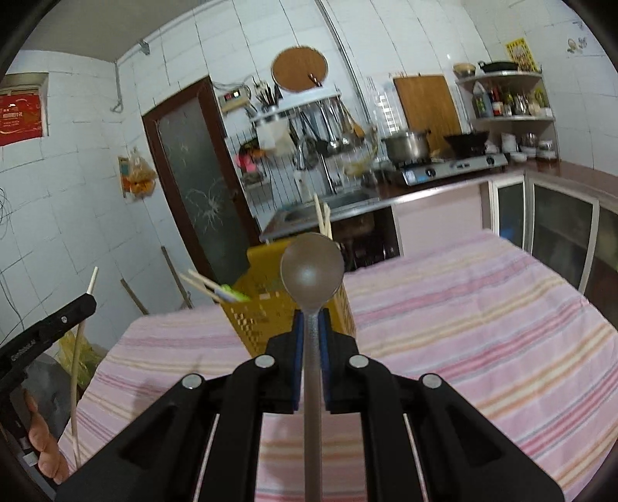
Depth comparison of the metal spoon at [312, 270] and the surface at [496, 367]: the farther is the surface at [496, 367].
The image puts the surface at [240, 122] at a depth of 1.383 m.
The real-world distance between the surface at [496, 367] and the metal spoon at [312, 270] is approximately 0.255 m.
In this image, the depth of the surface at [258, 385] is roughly 0.067 m.
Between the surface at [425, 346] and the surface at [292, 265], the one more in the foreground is the surface at [292, 265].
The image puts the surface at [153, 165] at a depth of 1.491 m.
